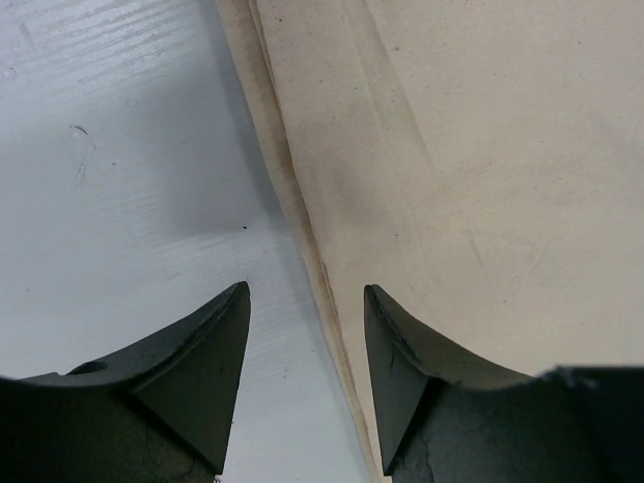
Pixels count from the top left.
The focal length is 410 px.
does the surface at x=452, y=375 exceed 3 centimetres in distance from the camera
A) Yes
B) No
A)

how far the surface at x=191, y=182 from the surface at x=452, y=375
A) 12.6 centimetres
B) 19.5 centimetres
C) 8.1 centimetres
A)

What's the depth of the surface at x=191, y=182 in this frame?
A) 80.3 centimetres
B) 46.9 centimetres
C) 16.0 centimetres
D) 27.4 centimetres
C)

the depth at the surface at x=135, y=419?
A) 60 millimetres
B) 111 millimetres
A)

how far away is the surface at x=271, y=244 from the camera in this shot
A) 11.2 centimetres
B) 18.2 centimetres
B)

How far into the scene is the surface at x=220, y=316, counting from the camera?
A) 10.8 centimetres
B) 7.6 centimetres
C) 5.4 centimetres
A)

